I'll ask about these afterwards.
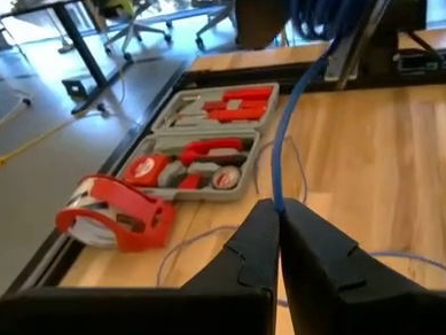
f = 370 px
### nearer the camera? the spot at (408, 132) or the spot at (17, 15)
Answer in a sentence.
Weighing the spot at (408, 132) against the spot at (17, 15) for camera distance, the nearer is the spot at (408, 132).

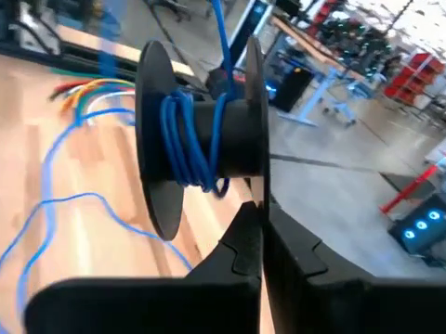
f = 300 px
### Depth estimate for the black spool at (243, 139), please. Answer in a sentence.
The z-distance from the camera to the black spool at (243, 139) is 0.11 metres.

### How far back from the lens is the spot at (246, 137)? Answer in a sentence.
Relative to the camera, the spot at (246, 137) sits at a depth of 0.11 metres.

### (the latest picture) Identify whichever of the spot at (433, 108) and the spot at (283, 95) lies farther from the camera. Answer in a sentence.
Given the spot at (433, 108) and the spot at (283, 95), the farther one from the lens is the spot at (433, 108).

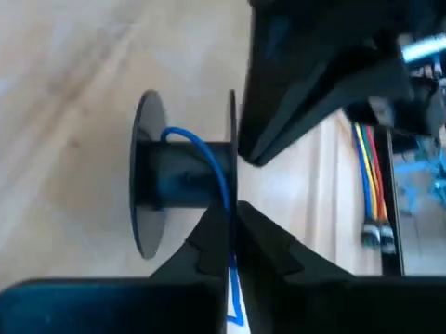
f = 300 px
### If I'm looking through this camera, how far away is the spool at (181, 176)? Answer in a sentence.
The depth of the spool at (181, 176) is 0.11 metres.

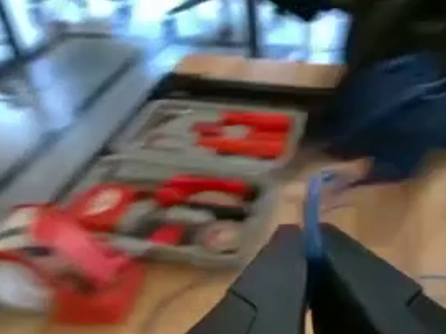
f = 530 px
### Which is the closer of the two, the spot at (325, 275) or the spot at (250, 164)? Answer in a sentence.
Between the spot at (325, 275) and the spot at (250, 164), the one more in the foreground is the spot at (325, 275).

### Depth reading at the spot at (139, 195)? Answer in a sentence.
The camera is separated from the spot at (139, 195) by 0.57 metres.

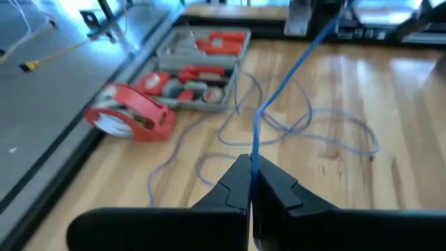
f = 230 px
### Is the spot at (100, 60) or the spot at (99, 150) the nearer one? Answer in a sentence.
Comparing how far the spot at (100, 60) and the spot at (99, 150) are from the camera, the nearer is the spot at (99, 150).

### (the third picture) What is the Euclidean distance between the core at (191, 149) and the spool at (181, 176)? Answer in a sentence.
The estimated distance from the spool at (181, 176) to the core at (191, 149) is 0.01 metres.

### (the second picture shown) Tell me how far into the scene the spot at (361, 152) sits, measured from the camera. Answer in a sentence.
The range from the camera to the spot at (361, 152) is 3.77 metres.

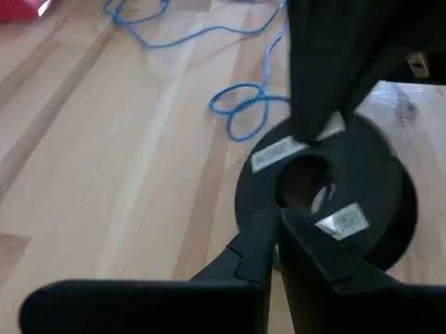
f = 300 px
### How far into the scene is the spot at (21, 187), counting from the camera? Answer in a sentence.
The spot at (21, 187) has a depth from the camera of 0.20 metres.

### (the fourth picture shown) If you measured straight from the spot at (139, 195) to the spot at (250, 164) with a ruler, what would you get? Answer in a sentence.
The segment joining the spot at (139, 195) and the spot at (250, 164) has a length of 0.12 metres.

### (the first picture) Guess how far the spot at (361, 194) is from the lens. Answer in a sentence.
The spot at (361, 194) lies at roughly 0.43 metres from the camera.

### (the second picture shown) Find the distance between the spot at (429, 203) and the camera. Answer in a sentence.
The z-distance from the camera to the spot at (429, 203) is 2.29 metres.

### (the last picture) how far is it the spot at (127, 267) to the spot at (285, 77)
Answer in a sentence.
distance from the spot at (127, 267) to the spot at (285, 77) is roughly 0.19 metres

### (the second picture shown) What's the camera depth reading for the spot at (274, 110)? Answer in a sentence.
The spot at (274, 110) lies at roughly 3.40 metres from the camera.

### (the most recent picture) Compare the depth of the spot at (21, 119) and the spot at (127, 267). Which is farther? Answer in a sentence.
In terms of distance to the camera, between the spot at (21, 119) and the spot at (127, 267) the larger belongs to the spot at (21, 119).

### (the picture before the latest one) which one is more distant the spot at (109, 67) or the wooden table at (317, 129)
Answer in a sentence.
Between the spot at (109, 67) and the wooden table at (317, 129), the more distant from the lens is the spot at (109, 67).

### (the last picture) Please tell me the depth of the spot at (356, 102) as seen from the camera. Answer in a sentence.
Measured from the camera, the spot at (356, 102) is 0.15 metres away.

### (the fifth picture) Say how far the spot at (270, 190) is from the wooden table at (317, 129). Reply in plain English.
Straight-line distance, the spot at (270, 190) to the wooden table at (317, 129): 0.34 metres.

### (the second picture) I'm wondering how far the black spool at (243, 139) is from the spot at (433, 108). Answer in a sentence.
A straight line from the spot at (433, 108) to the black spool at (243, 139) would be 6.34 metres long.

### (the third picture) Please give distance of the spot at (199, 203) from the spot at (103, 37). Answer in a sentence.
From the spot at (199, 203) to the spot at (103, 37) it is 0.10 metres.

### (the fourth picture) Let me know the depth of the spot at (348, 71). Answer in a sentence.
The picture puts the spot at (348, 71) at a depth of 0.24 metres.

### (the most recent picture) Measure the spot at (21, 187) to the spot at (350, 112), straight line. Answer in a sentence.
From the spot at (21, 187) to the spot at (350, 112) it is 0.20 metres.

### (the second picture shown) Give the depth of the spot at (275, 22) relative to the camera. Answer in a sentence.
From where the picture was taken, the spot at (275, 22) is about 3.23 metres away.

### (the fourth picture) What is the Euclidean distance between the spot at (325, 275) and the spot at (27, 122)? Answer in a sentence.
From the spot at (325, 275) to the spot at (27, 122) it is 2.67 metres.

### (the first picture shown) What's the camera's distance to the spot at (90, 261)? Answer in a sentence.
Seen from the camera, the spot at (90, 261) lies at a depth of 0.48 metres.

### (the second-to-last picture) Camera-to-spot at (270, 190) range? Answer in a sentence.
The spot at (270, 190) lies at roughly 0.07 metres from the camera.

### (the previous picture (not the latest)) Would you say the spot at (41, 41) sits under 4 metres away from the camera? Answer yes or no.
yes

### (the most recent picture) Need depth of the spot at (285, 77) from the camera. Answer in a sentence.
By my estimate, the spot at (285, 77) is 0.25 metres from the camera.

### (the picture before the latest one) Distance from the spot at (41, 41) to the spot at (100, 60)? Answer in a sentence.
The straight-line distance between the spot at (100, 60) and the spot at (41, 41) is 1.06 metres.

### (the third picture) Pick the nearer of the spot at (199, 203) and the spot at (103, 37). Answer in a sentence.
Between the spot at (199, 203) and the spot at (103, 37), the lens is nearest to the spot at (199, 203).

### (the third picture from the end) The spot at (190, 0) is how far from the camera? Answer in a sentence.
From where the picture was taken, the spot at (190, 0) is about 3.35 metres away.

